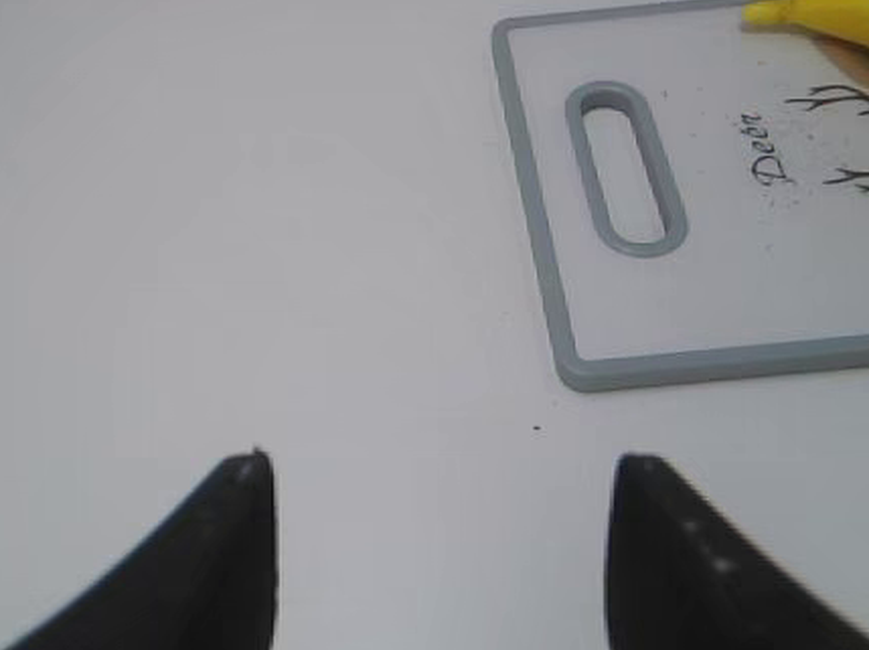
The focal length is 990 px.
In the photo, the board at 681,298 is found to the right of the gripper.
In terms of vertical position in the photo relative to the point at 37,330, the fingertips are further down.
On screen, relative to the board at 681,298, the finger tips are lower.
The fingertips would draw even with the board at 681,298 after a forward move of 0.27 m.
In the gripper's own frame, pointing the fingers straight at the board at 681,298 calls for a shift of 0.10 m right and 0.08 m down.
